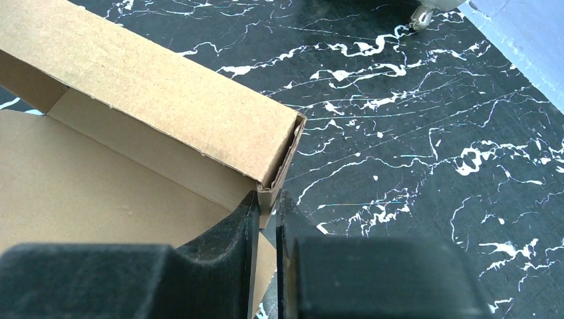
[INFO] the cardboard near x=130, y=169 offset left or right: Left by 0.11 metres.
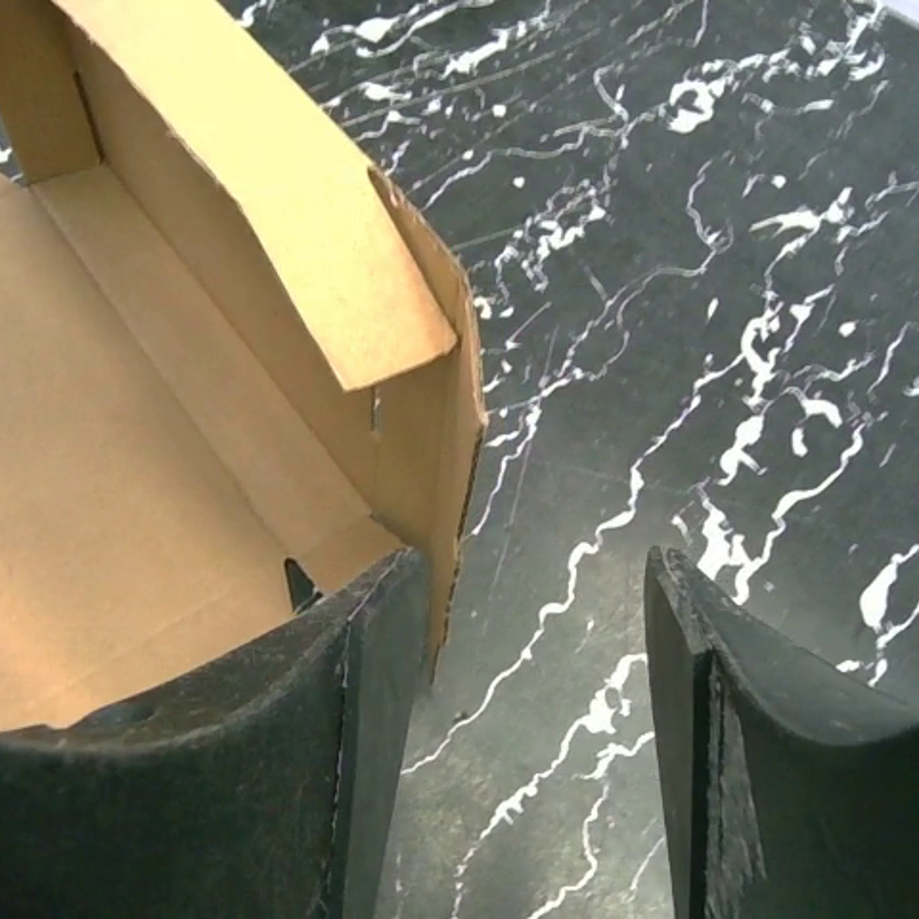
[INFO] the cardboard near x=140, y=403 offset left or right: Left by 0.14 metres.
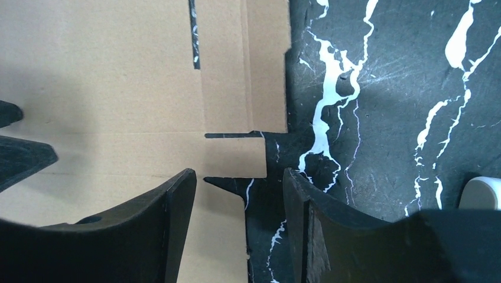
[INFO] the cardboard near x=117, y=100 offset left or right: Left by 0.09 metres.
